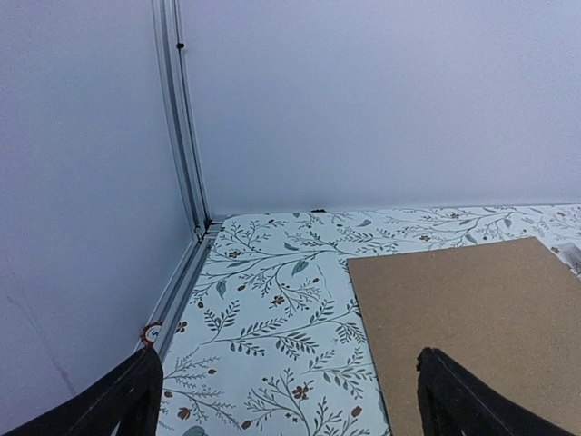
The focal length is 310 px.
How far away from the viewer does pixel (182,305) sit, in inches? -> Somewhere near 12.6 inches.
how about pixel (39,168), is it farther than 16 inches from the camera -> no
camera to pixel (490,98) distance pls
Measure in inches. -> Estimated at 15.8 inches.
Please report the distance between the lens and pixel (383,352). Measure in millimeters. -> Looks like 244 millimeters.
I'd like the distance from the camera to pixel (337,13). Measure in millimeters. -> Pixel (337,13) sits about 371 millimeters away.
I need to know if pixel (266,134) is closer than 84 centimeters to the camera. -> yes
